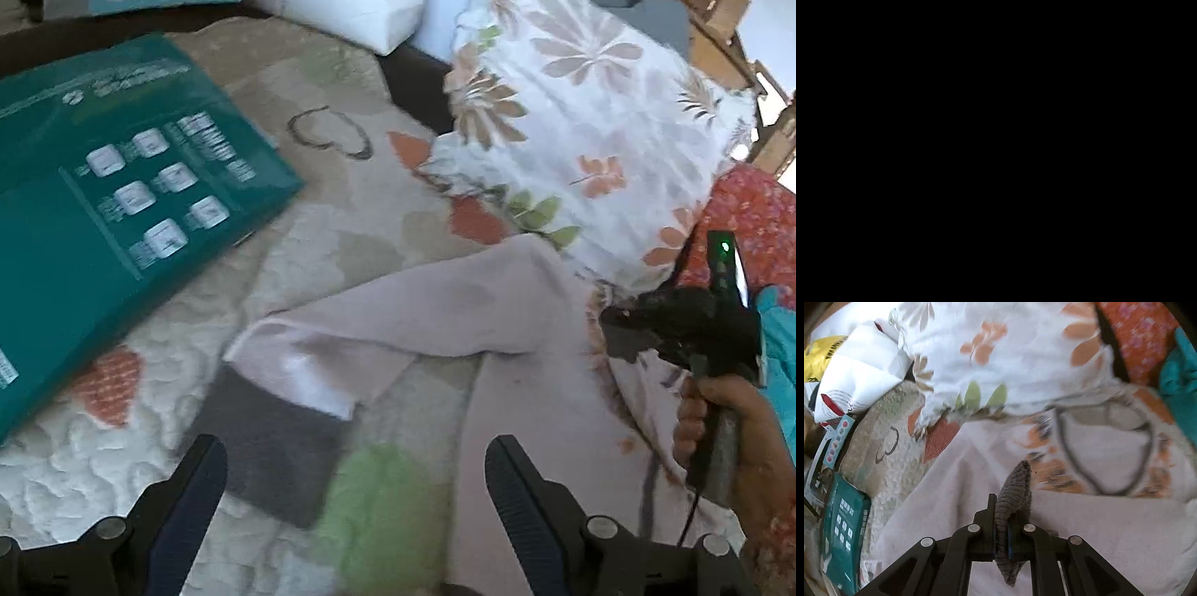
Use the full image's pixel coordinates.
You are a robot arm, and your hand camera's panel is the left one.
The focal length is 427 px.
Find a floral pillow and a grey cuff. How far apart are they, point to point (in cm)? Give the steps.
Floral pillow: pixel (585, 104), depth ≈ 44.7 cm
Grey cuff: pixel (270, 441), depth ≈ 22.6 cm
Gap in the image plane ≈ 49.6 cm
Depth gap = 44.7 − 22.6 = 22.1 cm
Straight-line distance = √(gap in the image plane² + depth gap²) = √(49.6² + 22.1²) = 54.3 cm
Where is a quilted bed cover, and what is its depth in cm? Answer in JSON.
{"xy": [99, 472], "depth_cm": 17.7}
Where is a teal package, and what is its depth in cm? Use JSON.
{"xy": [16, 250], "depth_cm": 16.6}
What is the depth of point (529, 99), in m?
0.47
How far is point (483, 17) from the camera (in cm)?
46.7
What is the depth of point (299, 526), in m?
0.20
